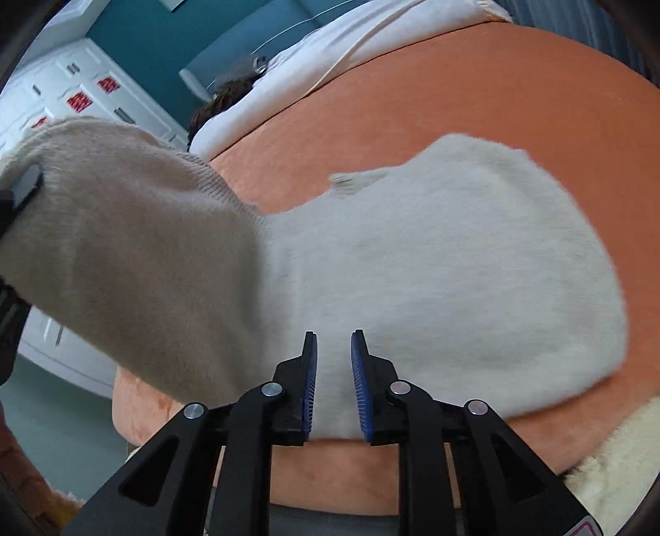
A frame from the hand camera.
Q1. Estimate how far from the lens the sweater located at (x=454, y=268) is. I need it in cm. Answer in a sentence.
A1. I'd estimate 16.3 cm.

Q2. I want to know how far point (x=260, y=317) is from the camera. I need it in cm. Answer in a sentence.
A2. Point (x=260, y=317) sits about 22.9 cm away.

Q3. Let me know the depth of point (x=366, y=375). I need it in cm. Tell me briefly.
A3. Around 8.7 cm.

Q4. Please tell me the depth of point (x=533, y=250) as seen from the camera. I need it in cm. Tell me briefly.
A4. Roughly 13.5 cm.

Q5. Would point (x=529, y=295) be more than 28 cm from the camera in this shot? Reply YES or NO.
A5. NO

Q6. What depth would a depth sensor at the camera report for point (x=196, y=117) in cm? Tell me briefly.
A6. Estimated at 94.2 cm.

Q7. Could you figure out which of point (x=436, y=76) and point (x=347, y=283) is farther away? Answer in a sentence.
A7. Point (x=436, y=76), it's more distant.

